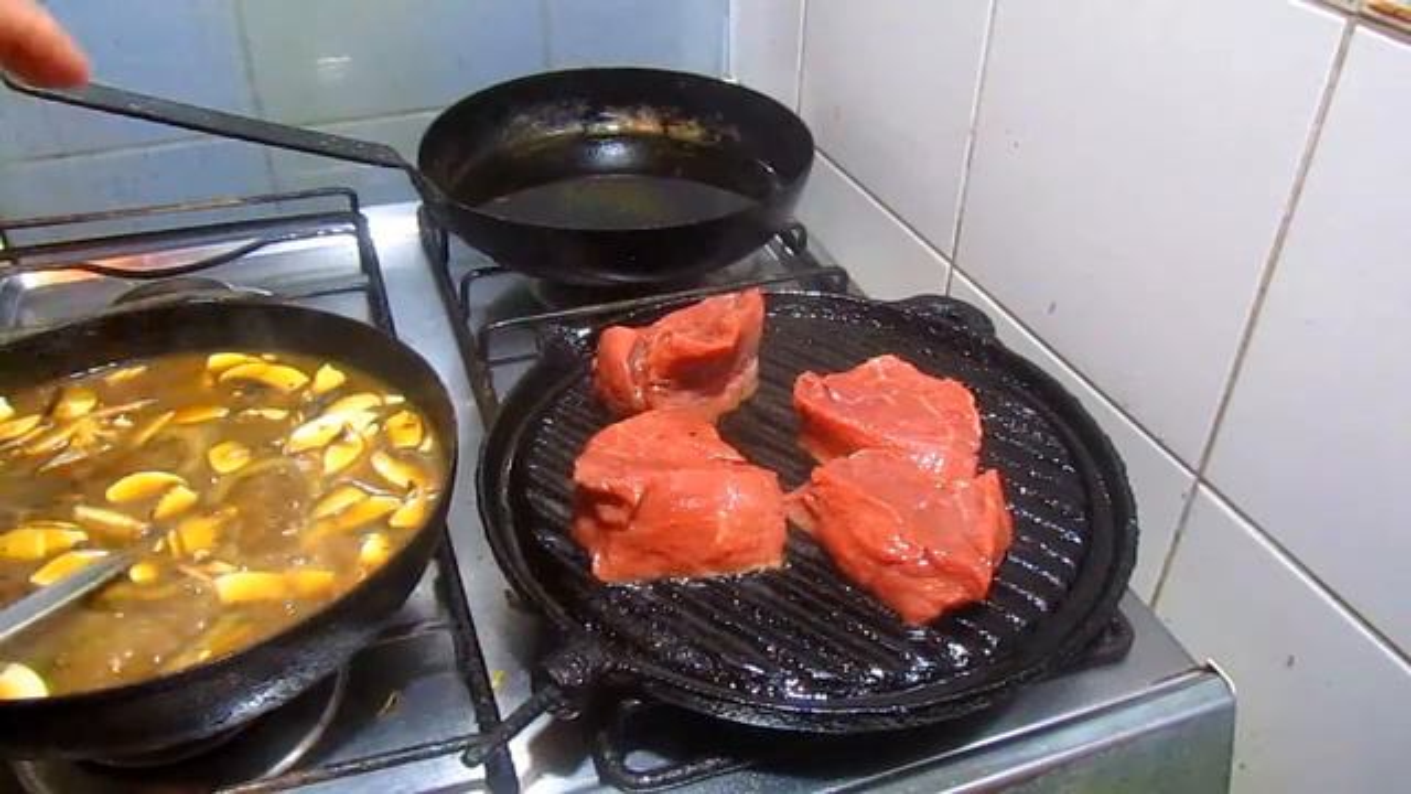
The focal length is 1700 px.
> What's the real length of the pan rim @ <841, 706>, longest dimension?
I make the pan rim @ <841, 706> about 10.7 in.
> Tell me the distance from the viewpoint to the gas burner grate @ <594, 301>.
It's 39.3 in away.
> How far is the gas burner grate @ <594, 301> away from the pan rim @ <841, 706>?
14.9 in or so.
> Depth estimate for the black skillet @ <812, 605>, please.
Maybe 29.3 in.
